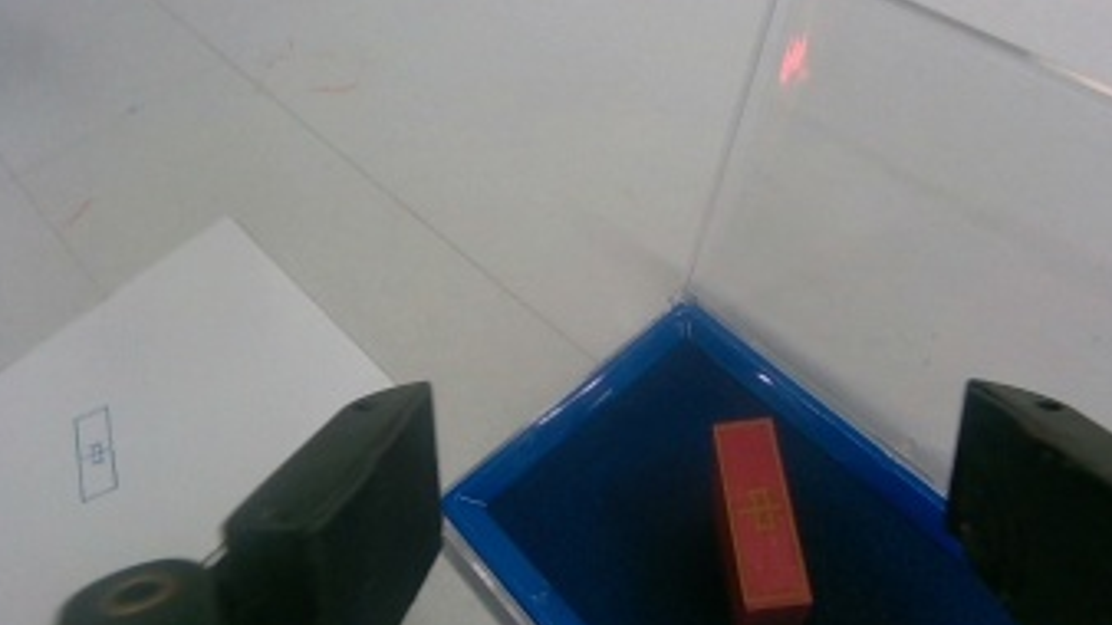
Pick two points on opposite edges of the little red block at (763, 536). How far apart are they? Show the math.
Actual span ≈ 1.1 cm
Opposite edges: (724, 541), (796, 532)
Span in the image = sqrt((796 - 724)^2 + (541 - 532)^2) = 73 px
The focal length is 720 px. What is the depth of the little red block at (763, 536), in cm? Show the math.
Distance from the camera = focal length * actual span / span in the image = 720 * 1.1 / 73 = 10.8 cm
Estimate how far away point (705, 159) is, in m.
0.240
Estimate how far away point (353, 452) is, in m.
0.077
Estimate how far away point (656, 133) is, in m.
0.250
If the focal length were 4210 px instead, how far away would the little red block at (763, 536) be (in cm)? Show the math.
Distance from the camera = focal length * actual span / span in the image = 4210 * 1.1 / 73 = 63.4 cm
